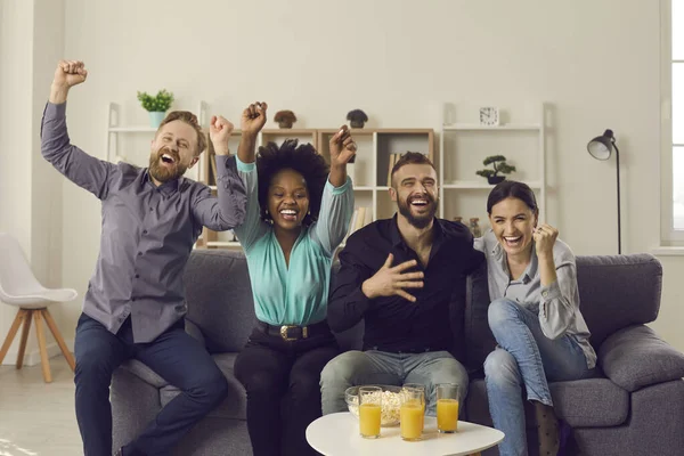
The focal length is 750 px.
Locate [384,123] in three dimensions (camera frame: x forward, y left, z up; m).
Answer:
(4.95, -0.28, 0.69)

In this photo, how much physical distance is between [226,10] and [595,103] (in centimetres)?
253

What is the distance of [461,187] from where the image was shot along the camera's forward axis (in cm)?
477

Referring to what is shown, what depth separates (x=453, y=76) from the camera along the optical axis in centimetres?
491

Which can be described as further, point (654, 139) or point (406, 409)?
point (654, 139)

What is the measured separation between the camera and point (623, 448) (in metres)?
2.34

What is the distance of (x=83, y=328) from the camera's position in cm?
250

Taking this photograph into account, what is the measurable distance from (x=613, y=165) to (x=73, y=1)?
12.5ft

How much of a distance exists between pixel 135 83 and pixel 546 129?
280cm

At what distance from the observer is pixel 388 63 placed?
16.3ft

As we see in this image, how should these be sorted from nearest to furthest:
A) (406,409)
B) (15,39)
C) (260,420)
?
1. (406,409)
2. (260,420)
3. (15,39)

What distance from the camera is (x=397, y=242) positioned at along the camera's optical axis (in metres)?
2.57

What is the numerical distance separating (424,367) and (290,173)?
2.71ft

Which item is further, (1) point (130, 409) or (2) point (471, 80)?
(2) point (471, 80)

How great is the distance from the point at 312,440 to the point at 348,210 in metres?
0.93

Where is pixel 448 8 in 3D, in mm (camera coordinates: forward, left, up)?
(4910, -702, 1446)

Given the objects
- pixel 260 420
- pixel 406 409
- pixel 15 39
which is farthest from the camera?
pixel 15 39

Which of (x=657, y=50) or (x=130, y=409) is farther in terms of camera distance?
(x=657, y=50)

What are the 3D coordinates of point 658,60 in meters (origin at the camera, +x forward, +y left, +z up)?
(4.78, -2.03, 1.07)

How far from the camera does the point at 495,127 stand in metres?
4.75

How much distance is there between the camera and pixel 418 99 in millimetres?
4934

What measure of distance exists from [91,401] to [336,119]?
3017 millimetres

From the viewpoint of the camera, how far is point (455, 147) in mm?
4918
